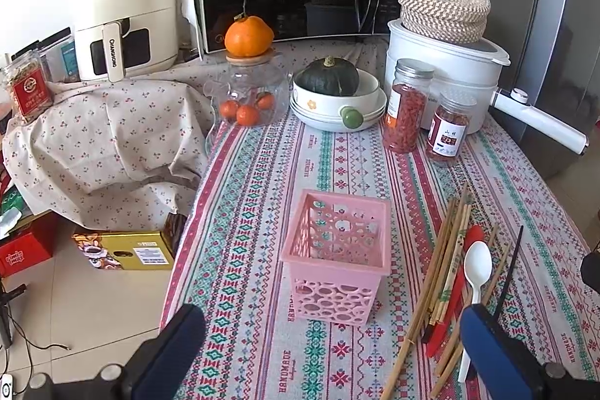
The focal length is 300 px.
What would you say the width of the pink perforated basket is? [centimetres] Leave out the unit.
7.7
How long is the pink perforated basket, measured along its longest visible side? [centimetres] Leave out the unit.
11.6
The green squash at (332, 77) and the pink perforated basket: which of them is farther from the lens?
green squash
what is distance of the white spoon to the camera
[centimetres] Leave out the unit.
31.4
